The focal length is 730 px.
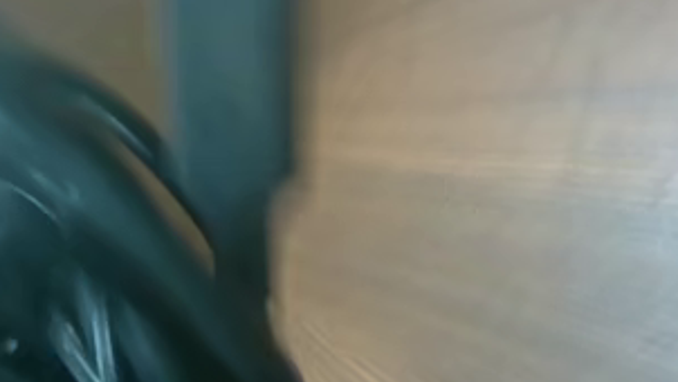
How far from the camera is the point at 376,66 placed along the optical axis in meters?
0.632

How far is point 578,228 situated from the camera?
366 millimetres

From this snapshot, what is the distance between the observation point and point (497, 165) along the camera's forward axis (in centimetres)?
43.9

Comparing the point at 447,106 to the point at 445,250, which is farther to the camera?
the point at 447,106

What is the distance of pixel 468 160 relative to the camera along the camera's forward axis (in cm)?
46.7

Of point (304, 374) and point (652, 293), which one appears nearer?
point (652, 293)

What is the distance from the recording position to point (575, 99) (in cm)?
39.7

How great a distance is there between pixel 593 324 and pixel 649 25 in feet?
0.482

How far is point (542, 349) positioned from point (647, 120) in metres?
0.117

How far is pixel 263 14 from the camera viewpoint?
8.4 centimetres

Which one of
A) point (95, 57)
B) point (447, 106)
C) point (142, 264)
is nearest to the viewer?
point (142, 264)

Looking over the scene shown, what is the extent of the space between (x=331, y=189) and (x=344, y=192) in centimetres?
2.7

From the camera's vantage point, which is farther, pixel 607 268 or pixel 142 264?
pixel 607 268

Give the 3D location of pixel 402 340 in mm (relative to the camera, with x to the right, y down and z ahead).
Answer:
(39, 94, 465)

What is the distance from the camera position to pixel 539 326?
36.7 centimetres

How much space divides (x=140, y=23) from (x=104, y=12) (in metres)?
0.049

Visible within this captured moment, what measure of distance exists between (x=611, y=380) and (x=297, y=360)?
0.306 metres

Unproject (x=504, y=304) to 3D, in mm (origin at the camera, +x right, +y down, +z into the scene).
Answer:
(85, 59, 395)

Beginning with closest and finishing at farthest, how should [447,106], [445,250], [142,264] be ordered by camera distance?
[142,264], [445,250], [447,106]

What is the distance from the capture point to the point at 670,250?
317mm

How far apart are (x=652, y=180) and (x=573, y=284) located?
0.194ft

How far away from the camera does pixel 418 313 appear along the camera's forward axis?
460 millimetres

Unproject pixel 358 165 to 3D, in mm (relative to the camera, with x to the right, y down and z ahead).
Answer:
(14, -21, 601)
